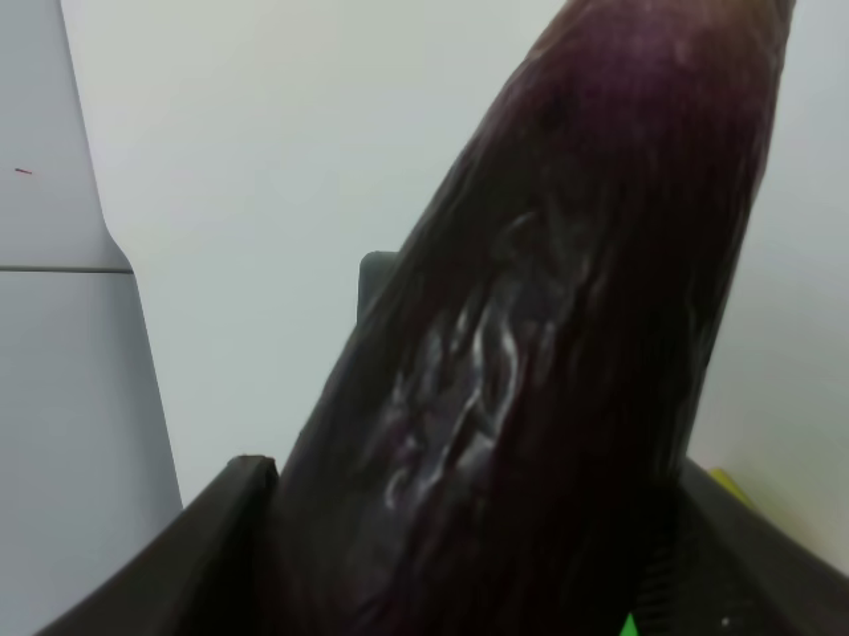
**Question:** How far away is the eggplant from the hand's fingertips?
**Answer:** Looks like 4.2 centimeters.

